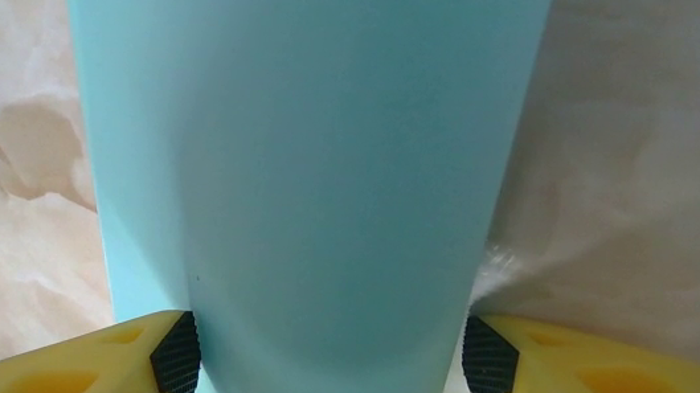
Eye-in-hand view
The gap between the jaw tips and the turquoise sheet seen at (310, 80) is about 0.047 metres.
